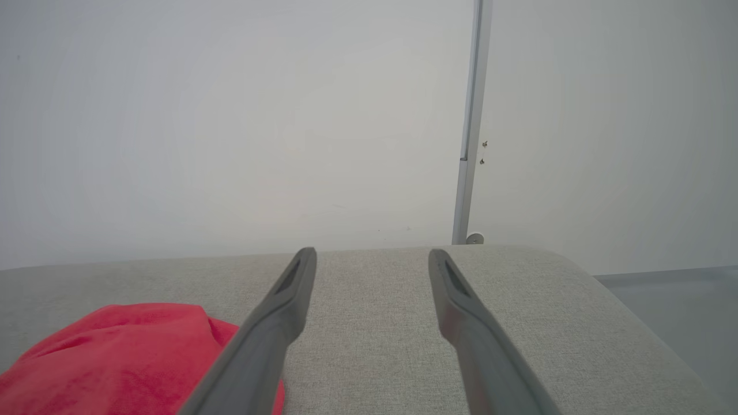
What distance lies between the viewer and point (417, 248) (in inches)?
18.22

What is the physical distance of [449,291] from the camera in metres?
0.085

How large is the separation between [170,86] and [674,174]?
1096 millimetres

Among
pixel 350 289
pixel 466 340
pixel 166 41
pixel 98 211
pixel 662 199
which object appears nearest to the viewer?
pixel 466 340

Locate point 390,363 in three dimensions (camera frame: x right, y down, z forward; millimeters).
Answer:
(21, 148, 267)

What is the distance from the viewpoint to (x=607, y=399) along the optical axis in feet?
0.759

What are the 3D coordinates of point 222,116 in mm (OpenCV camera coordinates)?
(-258, -160, 506)

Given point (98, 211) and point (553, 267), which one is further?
point (98, 211)

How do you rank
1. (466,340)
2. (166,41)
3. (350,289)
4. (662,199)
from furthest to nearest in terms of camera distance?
(662,199), (166,41), (350,289), (466,340)

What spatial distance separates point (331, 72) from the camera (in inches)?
19.51

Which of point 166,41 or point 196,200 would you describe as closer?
point 166,41

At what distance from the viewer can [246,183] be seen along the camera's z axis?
56.1cm

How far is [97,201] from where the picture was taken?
1.801 ft

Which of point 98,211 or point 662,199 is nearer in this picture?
point 98,211

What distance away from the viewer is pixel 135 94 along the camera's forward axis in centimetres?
47.5

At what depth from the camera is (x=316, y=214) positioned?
1.976 feet

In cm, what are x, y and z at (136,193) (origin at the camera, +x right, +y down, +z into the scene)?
(-45.1, -2.5, 54.9)

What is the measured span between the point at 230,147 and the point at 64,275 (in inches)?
13.13

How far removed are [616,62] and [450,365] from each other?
0.674 meters

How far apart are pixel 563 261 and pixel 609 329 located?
146 millimetres

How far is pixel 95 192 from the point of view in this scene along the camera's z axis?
541mm

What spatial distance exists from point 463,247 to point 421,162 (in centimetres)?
19.5

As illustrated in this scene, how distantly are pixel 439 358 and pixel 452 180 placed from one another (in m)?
0.393
